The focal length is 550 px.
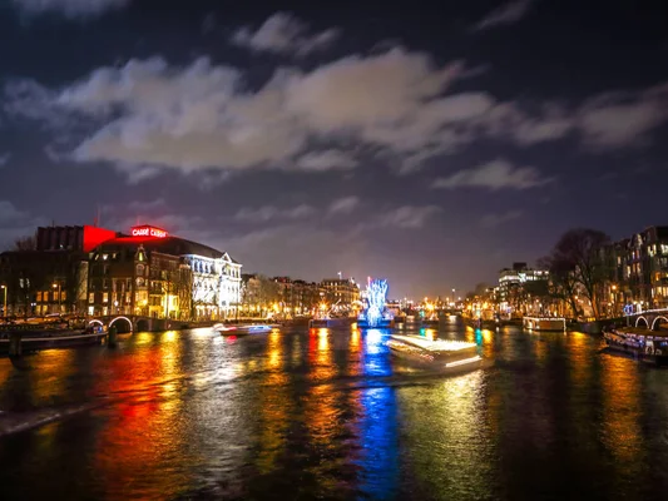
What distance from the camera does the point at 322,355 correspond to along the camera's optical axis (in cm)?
5153

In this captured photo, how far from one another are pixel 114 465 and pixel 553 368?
33.3m

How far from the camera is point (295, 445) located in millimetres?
17202

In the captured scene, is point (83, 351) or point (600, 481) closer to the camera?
point (600, 481)

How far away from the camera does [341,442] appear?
17.5 metres

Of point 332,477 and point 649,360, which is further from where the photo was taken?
point 649,360

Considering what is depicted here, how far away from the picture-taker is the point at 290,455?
16.0 metres

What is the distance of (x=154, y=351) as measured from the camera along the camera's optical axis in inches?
2293

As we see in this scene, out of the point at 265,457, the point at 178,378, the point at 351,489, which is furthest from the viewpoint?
the point at 178,378

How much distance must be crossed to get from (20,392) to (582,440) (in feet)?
88.2

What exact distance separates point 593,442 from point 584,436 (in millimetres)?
872

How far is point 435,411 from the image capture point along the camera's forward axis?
22570mm

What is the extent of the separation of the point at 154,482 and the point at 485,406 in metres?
15.1

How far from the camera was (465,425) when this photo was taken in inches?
789

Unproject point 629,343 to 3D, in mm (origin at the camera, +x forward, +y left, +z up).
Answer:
(49590, -26878, -8506)

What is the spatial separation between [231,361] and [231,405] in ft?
73.3

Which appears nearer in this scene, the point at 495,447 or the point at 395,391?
the point at 495,447

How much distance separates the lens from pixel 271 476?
45.9 ft

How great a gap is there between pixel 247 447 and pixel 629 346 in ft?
144

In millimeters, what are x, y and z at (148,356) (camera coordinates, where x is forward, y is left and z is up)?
(52235, 17736, -10150)

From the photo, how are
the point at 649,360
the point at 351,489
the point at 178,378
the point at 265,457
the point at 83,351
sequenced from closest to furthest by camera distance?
the point at 351,489
the point at 265,457
the point at 178,378
the point at 649,360
the point at 83,351

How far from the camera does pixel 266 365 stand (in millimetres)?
42846

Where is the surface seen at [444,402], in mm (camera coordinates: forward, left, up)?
(24663, -4983, -6890)
